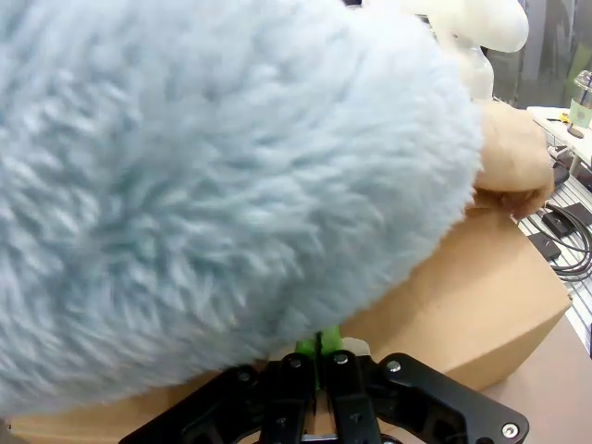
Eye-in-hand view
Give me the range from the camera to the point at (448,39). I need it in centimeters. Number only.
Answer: 55.8
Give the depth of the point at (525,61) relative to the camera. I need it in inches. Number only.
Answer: 98.1
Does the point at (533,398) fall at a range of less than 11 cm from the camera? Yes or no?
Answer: No.
